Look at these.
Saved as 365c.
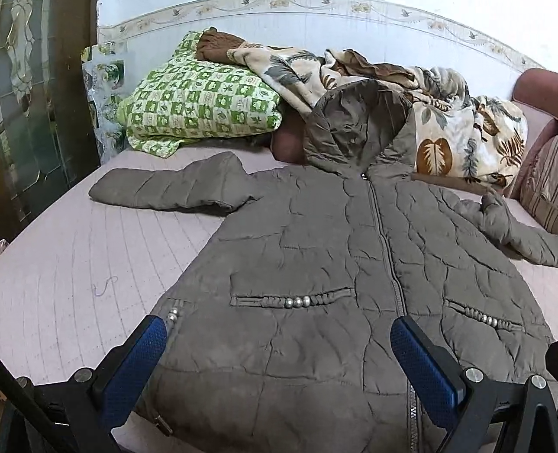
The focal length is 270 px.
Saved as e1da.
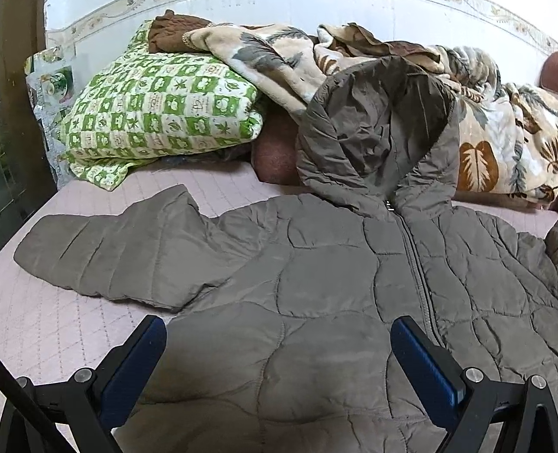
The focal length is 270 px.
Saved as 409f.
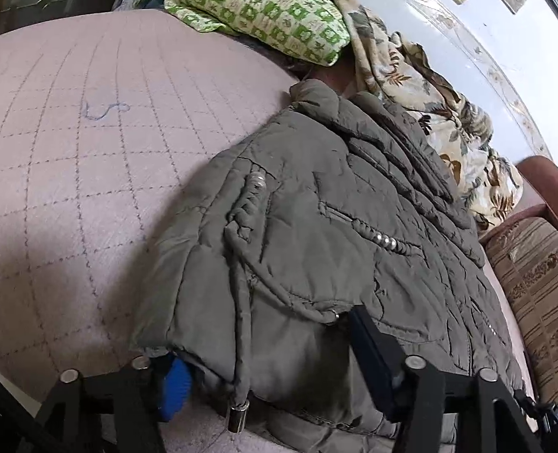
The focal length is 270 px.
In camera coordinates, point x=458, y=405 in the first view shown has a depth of five centimetres.
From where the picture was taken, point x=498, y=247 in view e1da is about thirty centimetres away.
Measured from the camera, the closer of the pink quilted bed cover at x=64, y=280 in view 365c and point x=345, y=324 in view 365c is point x=345, y=324 in view 365c.
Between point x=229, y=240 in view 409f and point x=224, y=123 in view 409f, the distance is eighteen centimetres.
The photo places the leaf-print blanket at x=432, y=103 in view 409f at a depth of sixty-three centimetres.
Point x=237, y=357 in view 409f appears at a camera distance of nine centimetres.
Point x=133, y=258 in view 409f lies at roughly twelve centimetres from the camera.
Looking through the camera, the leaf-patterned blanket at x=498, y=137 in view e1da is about forty-one centimetres away.
